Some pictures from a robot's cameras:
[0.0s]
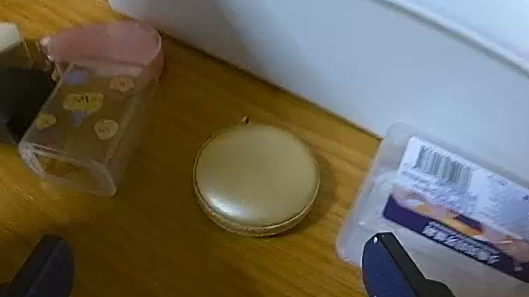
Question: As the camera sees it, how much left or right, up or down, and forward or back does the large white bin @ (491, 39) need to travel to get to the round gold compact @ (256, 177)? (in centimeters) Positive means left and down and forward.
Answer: 8.2, 5.3, 4.8

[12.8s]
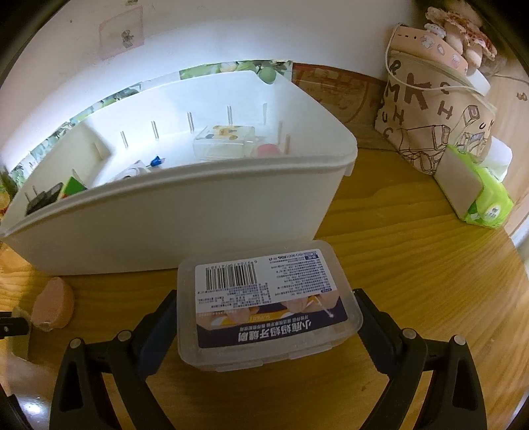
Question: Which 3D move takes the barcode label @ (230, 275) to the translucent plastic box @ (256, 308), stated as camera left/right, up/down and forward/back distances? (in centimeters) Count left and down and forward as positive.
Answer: -1.4, 1.3, -1.1

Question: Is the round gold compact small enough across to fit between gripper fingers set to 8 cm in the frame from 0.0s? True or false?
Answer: true

